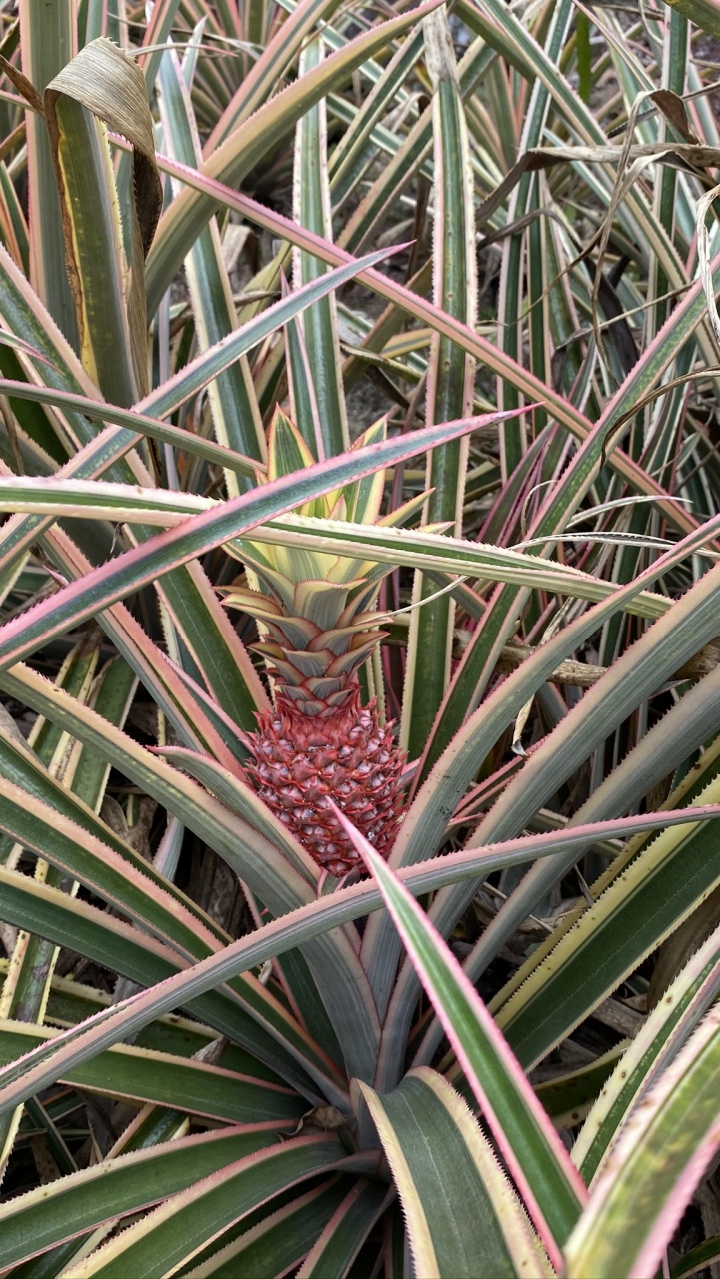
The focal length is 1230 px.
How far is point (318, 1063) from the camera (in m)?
0.775
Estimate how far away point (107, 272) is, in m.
0.888
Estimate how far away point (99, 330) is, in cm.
91.3
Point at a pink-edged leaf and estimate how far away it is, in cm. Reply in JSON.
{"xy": [456, 333], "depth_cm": 83.0}
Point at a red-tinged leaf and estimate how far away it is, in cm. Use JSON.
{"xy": [484, 1065], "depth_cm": 47.9}
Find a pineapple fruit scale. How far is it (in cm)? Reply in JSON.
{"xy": [322, 671], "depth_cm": 69.0}
